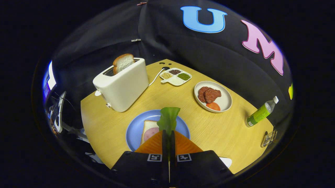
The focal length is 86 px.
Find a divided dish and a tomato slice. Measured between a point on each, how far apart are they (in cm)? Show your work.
Divided dish: pixel (175, 76), depth ≈ 46.4 cm
Tomato slice: pixel (213, 106), depth ≈ 33.4 cm
Offset across the image ≈ 23.3 cm
Depth offset = 46.4 − 33.4 = 13.0 cm
Total distance = √(offset across the image² + depth offset²) = √(23.3² + 13.0²) = 26.7 cm
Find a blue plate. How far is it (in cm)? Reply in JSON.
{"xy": [136, 124], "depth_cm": 25.5}
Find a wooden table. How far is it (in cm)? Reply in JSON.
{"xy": [109, 130], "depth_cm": 24.2}
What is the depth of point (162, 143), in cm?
9.6
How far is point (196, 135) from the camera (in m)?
0.256
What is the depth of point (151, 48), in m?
0.743
